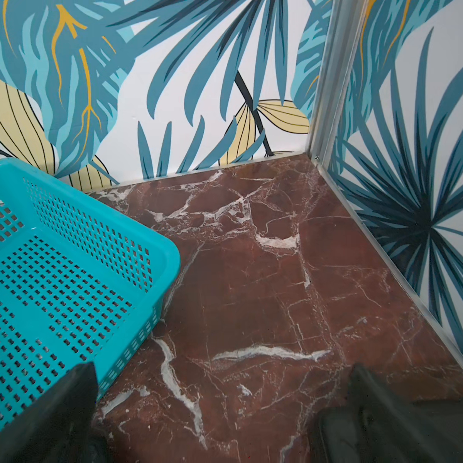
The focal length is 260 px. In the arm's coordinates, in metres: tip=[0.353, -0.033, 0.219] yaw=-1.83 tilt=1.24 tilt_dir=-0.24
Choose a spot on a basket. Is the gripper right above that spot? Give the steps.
Basket: at (11, 282)
Spot straight below the gripper: (231, 453)
Error right in the picture ≈ -0.310 m
Error up in the picture ≈ 0.178 m
Picture right, in the arm's axes = (cos(yaw), sin(yaw)) = (cos(-1.83), sin(-1.83)) = (-0.256, -0.967)
Picture up, in the arm's axes = (-sin(yaw), cos(yaw)) = (0.967, -0.256)
Move = error right × picture right + error up × picture up = -0.310 × (-0.256, -0.967) + 0.178 × (0.967, -0.256) = (0.251, 0.254) m
Goal = tip + move = (0.353, -0.033) + (0.251, 0.254) = (0.604, 0.221) m
Distance to move = √(0.251² + 0.254²) = 0.357 m
Lined up (within 0.02 m)? 0.357 ≥ 0.02, so no
